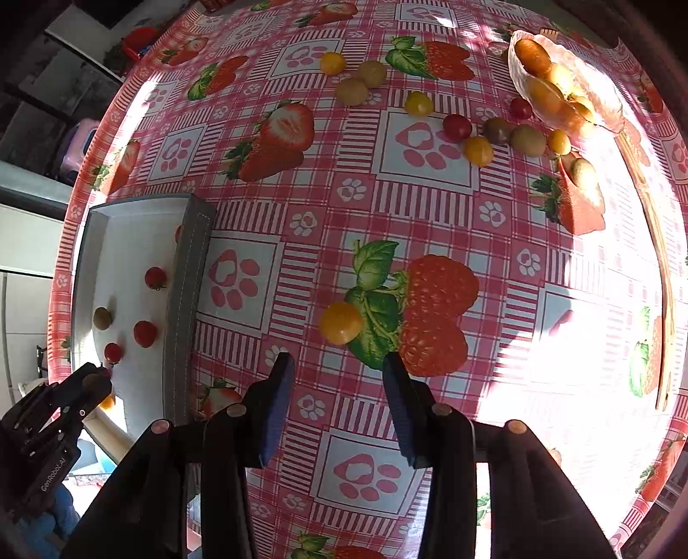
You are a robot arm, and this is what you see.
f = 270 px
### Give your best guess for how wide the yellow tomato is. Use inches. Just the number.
1.1

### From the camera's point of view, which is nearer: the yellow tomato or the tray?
yellow tomato

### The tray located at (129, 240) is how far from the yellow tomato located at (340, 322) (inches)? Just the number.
9.7

